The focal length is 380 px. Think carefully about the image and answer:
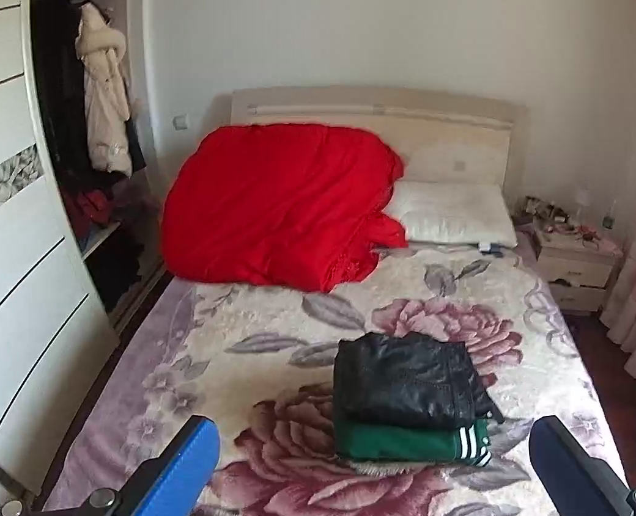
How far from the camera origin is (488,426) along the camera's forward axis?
73.2cm

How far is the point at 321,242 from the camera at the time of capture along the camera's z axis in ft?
4.240

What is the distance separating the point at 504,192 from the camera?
1.751 meters

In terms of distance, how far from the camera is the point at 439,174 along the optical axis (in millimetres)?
1725

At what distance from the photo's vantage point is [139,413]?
88.4 cm

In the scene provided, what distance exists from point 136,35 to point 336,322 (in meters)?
2.019

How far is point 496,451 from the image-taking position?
671mm

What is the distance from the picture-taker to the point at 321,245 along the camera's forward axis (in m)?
1.287

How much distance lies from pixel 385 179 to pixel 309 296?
644mm

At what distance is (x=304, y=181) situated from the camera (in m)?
1.409

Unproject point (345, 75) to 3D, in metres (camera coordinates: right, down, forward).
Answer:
(0.109, -0.922, 1.693)

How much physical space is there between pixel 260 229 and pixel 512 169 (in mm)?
1289

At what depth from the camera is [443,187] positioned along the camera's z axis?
5.393 ft

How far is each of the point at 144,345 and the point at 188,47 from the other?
1.634 metres

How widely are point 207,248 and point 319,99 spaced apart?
0.922 metres

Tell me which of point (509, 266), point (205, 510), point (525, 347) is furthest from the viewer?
point (509, 266)

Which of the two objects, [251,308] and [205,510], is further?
[251,308]

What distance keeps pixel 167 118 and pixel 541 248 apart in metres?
2.205

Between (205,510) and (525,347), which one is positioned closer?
(205,510)

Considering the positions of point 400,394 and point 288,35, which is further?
point 288,35

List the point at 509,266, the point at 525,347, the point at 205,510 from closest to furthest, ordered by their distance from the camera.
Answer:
the point at 205,510 < the point at 525,347 < the point at 509,266

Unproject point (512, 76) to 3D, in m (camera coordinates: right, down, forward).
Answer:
(0.905, -0.931, 1.478)

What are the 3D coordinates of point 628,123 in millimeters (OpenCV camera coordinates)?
(1623, -818, 1380)
